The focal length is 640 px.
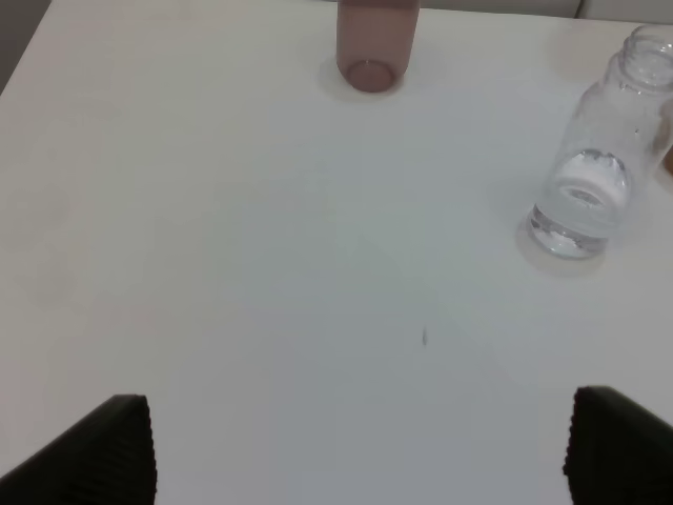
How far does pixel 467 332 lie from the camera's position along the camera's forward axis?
0.41 metres

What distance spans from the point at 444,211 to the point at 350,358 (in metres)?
0.14

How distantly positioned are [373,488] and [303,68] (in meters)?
0.38

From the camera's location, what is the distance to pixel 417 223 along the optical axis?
46.5 cm

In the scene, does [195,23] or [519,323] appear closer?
[519,323]

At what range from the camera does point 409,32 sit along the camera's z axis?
1.711ft

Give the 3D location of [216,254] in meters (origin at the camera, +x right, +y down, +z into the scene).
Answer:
(-0.082, 0.004, 0.438)

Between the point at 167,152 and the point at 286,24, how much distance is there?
0.668 ft

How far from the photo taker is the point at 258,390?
37.5 centimetres

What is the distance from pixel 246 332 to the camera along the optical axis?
0.40 m

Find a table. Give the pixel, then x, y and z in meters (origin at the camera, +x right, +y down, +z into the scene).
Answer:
(211, 233), at (-0.087, -0.011, 0.449)

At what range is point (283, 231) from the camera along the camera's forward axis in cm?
45.3

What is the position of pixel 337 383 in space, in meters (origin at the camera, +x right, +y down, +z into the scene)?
(0.001, 0.080, 0.380)

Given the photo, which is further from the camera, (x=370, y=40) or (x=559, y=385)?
(x=370, y=40)

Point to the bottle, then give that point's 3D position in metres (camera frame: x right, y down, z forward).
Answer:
(589,179), at (0.157, -0.043, 0.400)

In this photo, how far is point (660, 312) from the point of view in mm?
425

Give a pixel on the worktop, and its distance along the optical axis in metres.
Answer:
(211, 264), 0.432 metres

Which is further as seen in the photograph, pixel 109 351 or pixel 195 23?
pixel 195 23

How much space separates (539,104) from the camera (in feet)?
1.84

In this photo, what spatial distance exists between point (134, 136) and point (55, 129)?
0.203 feet
